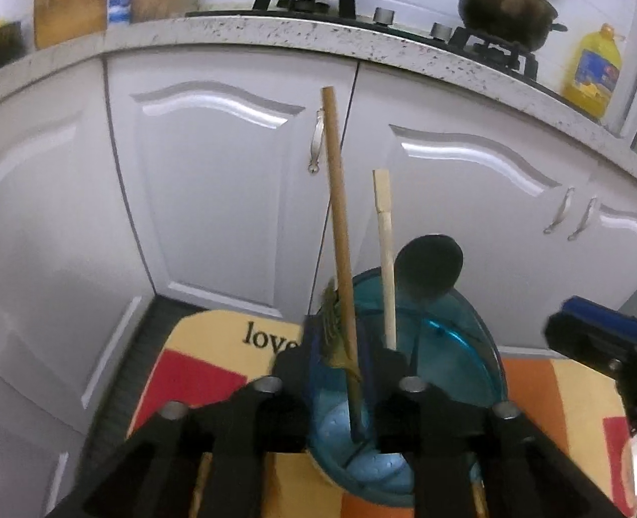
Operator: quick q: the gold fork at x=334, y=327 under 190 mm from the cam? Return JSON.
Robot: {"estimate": true}
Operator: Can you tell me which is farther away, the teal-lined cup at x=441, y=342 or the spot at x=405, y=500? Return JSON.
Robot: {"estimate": "teal-lined cup at x=441, y=342"}
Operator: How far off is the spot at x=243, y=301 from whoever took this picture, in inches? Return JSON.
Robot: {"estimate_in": 30.1}
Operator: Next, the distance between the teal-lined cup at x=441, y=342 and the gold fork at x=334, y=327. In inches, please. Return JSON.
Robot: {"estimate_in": 4.0}
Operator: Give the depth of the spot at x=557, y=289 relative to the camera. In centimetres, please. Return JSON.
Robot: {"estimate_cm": 56.1}
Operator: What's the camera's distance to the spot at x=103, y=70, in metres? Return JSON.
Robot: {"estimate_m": 0.377}
